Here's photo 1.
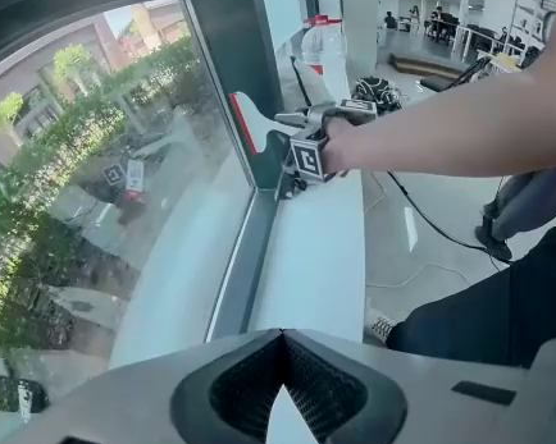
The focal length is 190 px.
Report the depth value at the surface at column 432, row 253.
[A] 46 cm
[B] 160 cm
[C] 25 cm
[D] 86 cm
D
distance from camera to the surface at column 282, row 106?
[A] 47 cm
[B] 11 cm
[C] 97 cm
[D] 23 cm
A
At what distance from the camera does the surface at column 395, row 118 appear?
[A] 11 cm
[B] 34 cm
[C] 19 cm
C
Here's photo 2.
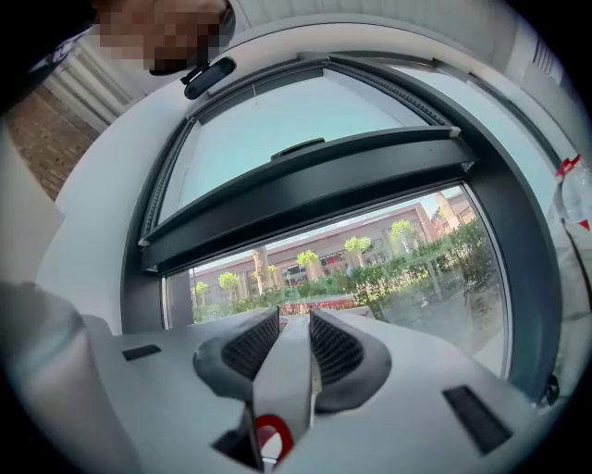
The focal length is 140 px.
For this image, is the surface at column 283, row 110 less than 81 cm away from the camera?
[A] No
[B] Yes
B
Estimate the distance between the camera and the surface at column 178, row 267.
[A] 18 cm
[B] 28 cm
B
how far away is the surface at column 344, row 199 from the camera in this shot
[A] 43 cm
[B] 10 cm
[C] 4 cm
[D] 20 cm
D
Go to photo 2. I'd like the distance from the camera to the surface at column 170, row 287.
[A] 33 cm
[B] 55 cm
A
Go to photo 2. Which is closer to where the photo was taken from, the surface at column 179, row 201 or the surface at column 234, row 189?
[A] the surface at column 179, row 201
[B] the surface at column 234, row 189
B
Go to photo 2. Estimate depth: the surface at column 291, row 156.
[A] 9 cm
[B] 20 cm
B
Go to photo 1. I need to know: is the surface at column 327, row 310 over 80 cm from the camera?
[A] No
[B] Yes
A
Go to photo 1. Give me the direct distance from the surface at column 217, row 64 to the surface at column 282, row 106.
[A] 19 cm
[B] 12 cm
A
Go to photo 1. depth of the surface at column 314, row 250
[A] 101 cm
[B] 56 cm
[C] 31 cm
B
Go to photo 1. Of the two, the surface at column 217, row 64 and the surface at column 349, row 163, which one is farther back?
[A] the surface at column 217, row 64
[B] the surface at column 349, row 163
A
